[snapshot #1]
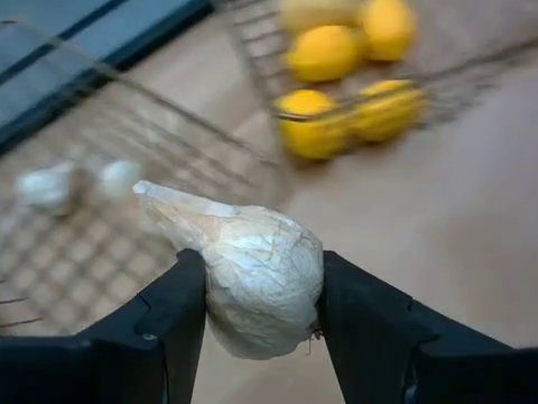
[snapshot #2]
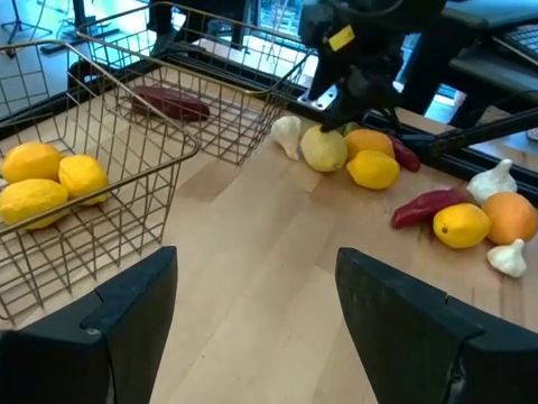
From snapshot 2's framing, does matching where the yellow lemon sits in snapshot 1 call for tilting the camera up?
no
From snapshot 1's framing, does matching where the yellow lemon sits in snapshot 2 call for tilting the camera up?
yes
